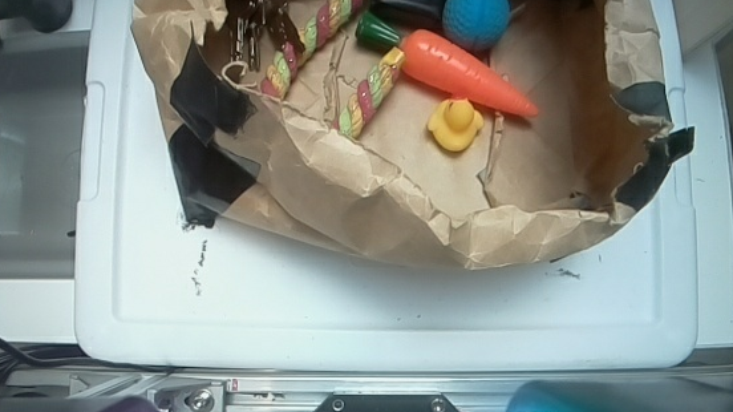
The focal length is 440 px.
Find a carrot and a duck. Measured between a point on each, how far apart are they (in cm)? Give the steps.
Carrot: pixel (436, 63), depth ~ 26.2 cm
Duck: pixel (454, 122), depth ~ 26.3 cm
Gap in the image plane ~ 3.8 cm
Depth gap = 26.3 - 26.2 = 0.1 cm
Straight-line distance = sqrt(gap in the image plane**2 + depth gap**2) = sqrt(3.8**2 + 0.1**2) = 3.8 cm
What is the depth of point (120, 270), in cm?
28.0
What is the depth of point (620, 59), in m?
0.181
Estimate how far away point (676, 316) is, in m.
0.265
